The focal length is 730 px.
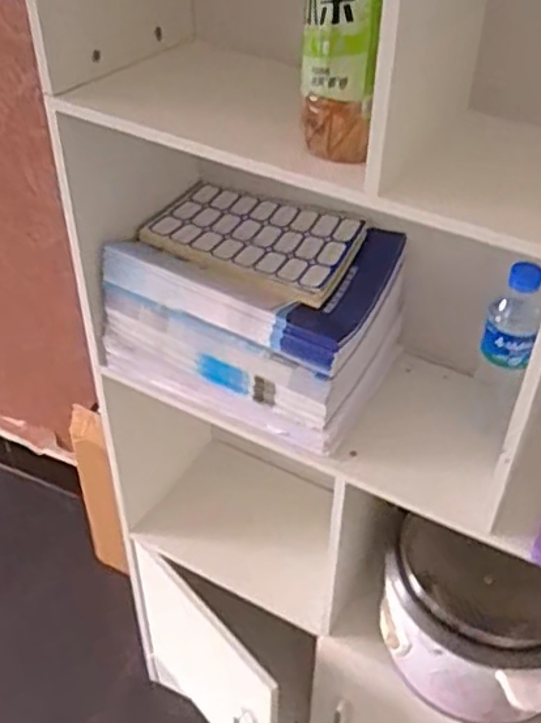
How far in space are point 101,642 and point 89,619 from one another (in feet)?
0.19

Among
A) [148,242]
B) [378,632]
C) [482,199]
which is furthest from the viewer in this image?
[378,632]

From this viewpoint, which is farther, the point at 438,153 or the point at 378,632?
the point at 378,632

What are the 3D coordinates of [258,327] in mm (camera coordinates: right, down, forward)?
(-11, -35, 750)

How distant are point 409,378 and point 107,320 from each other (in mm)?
367

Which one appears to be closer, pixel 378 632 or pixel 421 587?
pixel 421 587

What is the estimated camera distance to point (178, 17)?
120.5cm

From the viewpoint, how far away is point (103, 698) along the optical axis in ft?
4.45

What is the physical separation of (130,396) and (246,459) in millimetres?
209

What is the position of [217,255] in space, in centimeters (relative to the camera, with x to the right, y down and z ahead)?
(-5.8, -12.1, 83.3)

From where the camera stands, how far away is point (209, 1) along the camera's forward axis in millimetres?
1145

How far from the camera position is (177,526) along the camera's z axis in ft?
3.69

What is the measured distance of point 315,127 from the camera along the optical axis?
0.59 meters

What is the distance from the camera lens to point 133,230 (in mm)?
874

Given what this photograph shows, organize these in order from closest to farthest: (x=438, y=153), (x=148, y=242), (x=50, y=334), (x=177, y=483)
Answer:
(x=438, y=153)
(x=148, y=242)
(x=177, y=483)
(x=50, y=334)

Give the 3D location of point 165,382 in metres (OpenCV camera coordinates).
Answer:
(-0.119, 0.023, 0.862)

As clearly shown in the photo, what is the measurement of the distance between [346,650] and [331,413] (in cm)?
39.7

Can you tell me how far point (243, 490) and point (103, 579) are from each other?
1.754 ft

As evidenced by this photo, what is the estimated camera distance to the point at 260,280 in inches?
31.70

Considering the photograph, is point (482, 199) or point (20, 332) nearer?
point (482, 199)

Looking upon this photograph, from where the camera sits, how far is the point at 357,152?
58.9cm

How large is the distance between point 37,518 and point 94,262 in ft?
3.13

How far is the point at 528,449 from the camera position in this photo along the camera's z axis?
2.755 feet
